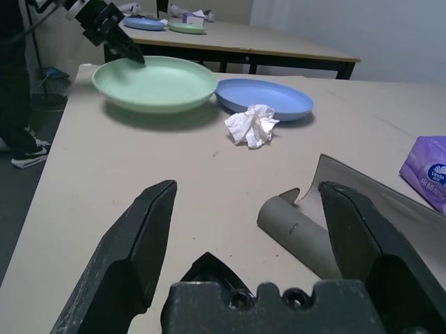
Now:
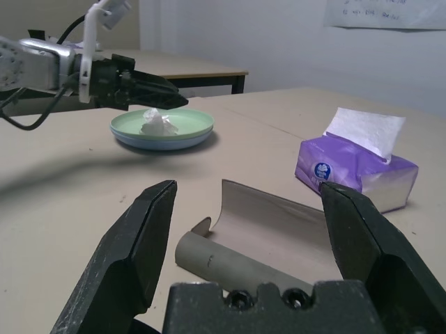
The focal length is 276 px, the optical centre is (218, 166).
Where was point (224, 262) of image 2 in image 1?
[308, 234]
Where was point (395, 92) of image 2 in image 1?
out of view
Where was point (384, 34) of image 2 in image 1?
out of view
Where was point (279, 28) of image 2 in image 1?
[411, 11]
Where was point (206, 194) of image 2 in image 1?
[296, 169]
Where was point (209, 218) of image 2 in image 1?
[298, 190]
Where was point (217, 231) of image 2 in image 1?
[302, 206]
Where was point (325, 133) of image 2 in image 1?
out of view
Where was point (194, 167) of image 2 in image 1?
[287, 141]
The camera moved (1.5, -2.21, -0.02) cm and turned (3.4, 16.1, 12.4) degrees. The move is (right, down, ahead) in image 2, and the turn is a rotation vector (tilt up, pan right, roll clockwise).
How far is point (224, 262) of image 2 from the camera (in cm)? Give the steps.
In image 1: (308, 234)
Lens distortion: small
With the camera's turn undone = (308, 234) rotated by (-3.4, -16.1, -12.4) degrees = (242, 235)
Disparity in y = 235 − 262 = -27 px
Pixels from centre = 235 − 166 = 69 px
Depth = (focal length × move down − pixels from centre × move ahead) / disparity = (276 × (-2.21) − 69 × (-0.02)) / (-27) = (-609.96 − (-1.38)) / (-27) = -608.58 / (-27) = 22.5 cm
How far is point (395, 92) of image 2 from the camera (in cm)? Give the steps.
In image 1: out of view, so can't triangulate
Depth by eye ≈ 126.9 cm
